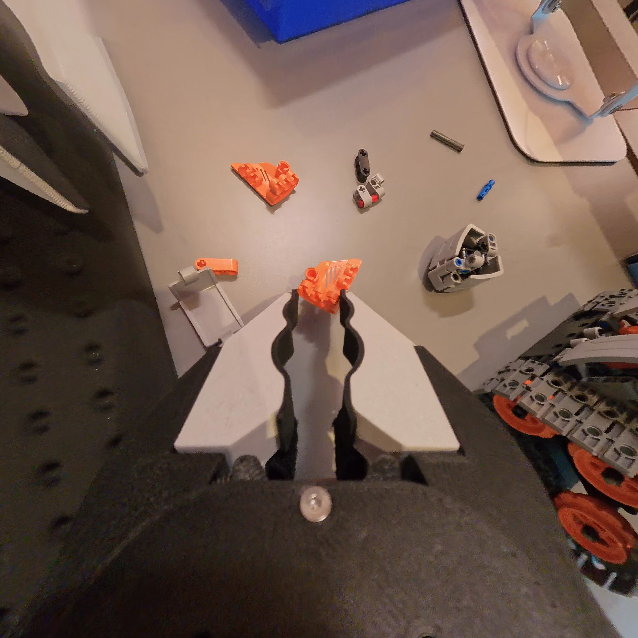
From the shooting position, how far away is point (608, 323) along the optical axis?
177 mm

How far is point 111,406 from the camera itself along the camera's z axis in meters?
0.119

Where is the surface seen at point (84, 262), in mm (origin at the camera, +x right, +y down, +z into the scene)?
(-113, -27, 129)

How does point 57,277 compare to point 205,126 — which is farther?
point 205,126

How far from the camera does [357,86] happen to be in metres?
0.226

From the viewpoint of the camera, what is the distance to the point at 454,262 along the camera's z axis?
17.1 cm

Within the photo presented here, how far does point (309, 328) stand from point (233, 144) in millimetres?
139

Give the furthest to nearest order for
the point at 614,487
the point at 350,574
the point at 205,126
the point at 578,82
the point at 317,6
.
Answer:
1. the point at 578,82
2. the point at 317,6
3. the point at 205,126
4. the point at 614,487
5. the point at 350,574

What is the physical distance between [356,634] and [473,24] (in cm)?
45.4

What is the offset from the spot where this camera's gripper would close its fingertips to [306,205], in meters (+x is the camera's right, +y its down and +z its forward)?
(-0.009, -0.065, 0.037)

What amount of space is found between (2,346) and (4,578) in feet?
0.286

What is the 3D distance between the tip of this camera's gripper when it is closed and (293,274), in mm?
32

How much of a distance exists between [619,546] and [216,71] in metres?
0.389

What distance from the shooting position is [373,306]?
0.609 ft

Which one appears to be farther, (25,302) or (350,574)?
(25,302)

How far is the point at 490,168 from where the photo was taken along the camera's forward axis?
0.803 ft

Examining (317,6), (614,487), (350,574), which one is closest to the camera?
(350,574)

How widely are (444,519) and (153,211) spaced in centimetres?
19.5

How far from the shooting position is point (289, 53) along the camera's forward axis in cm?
21.5

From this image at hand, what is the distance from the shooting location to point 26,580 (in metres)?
0.100

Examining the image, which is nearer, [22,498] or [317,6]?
[22,498]

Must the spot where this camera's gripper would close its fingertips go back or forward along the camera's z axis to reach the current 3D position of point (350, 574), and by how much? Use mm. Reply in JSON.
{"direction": "back", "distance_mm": 111}

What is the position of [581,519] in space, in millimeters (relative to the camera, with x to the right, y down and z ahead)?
(159, 122, 162)

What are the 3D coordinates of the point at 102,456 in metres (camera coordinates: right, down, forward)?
(-0.092, 0.058, 0.114)

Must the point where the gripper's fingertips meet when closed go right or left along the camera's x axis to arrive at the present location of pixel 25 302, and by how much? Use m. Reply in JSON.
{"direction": "left", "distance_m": 0.131}

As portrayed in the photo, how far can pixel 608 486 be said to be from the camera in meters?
0.139

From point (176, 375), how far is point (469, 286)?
0.195 m
